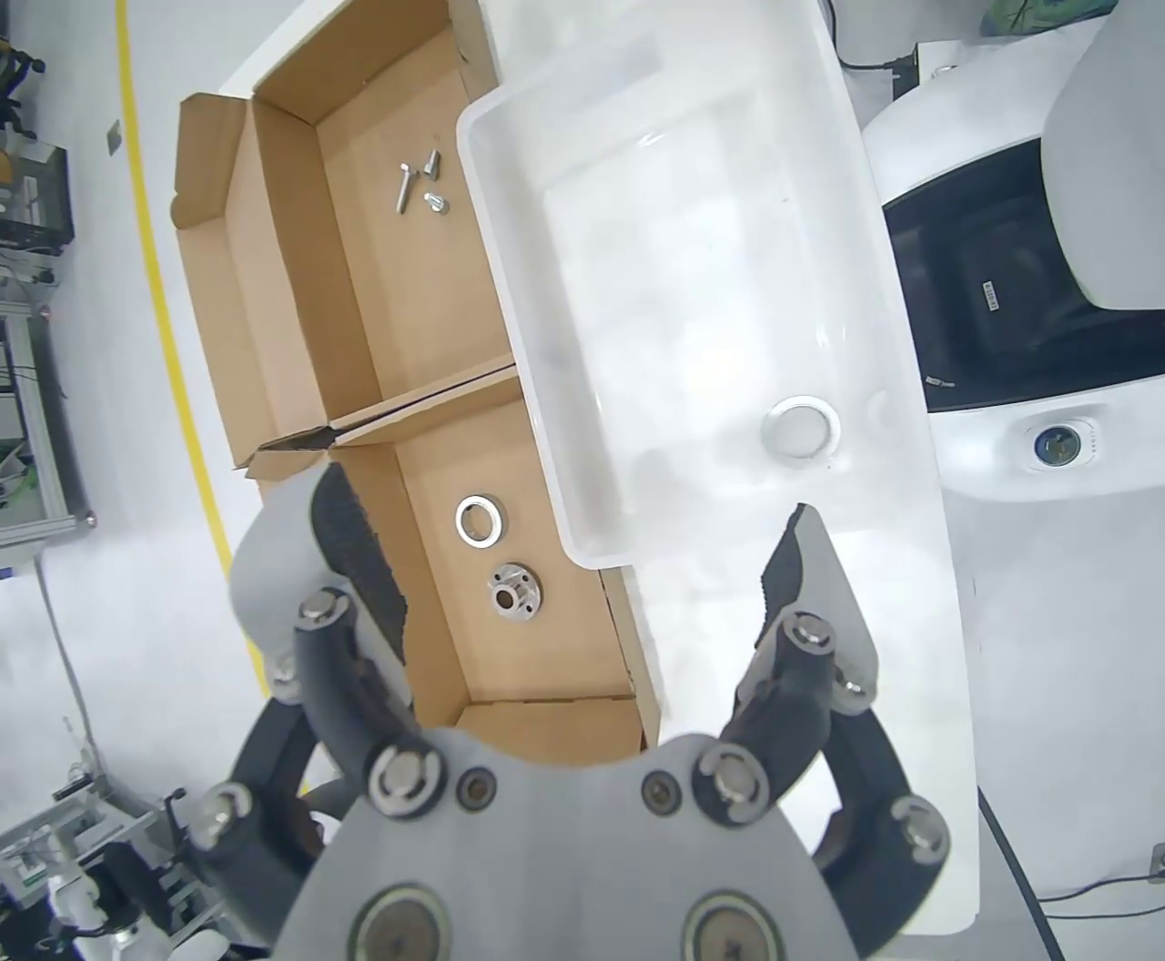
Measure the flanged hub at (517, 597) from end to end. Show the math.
Physical size ≈ 5.6 cm
Opposite edges: (509, 563), (524, 621)
Apparent size = √((524 − 509)² + (621 − 563)²) = 60 px
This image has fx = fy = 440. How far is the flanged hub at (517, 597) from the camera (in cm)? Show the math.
Distance = focal length × physical size / apparent size = 440 × 5.6 / 60 = 41.1 cm
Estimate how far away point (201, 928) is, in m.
2.401
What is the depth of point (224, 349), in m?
0.520
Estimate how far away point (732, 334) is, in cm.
31.0
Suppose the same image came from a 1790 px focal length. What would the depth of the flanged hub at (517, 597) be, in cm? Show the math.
Distance = focal length × physical size / apparent size = 1790 × 5.6 / 60 = 167.1 cm
